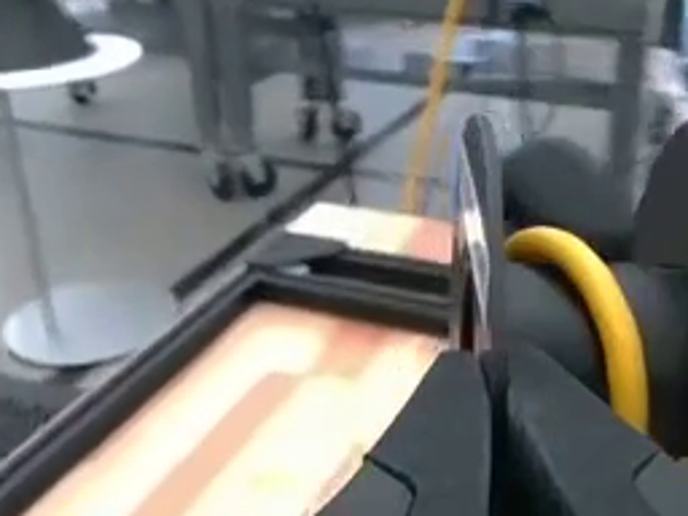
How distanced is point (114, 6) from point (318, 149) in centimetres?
105.5

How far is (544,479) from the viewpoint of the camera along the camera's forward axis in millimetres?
72

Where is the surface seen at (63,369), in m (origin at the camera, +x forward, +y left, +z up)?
(1.937, 0.606, -0.241)

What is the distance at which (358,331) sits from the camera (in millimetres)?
622

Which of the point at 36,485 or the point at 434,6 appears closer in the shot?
the point at 36,485

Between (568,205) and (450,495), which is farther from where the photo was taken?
(568,205)

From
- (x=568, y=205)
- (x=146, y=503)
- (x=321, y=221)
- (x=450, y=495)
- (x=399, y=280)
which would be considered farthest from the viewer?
(x=321, y=221)

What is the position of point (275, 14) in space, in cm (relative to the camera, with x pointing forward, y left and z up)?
(266.1, 20.5, 74.3)

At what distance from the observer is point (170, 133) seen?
3.350 metres

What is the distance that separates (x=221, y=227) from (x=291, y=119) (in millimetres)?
826

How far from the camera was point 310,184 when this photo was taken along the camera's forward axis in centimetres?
280.1

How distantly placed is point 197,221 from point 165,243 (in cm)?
15.8

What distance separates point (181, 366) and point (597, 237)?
0.437 metres

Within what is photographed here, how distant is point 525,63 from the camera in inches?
85.83

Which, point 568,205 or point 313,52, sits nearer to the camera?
point 568,205

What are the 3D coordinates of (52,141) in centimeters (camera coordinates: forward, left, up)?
(332.5, 108.6, 44.0)

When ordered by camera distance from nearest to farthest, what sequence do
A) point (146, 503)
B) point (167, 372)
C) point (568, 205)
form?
1. point (568, 205)
2. point (146, 503)
3. point (167, 372)

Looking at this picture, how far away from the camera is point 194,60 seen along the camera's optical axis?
263.3 cm

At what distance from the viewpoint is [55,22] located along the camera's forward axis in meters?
1.769

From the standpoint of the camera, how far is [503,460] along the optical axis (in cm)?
8.4

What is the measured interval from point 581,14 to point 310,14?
954 mm

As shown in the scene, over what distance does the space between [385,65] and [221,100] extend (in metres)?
0.516

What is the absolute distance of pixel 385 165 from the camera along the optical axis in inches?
113.37
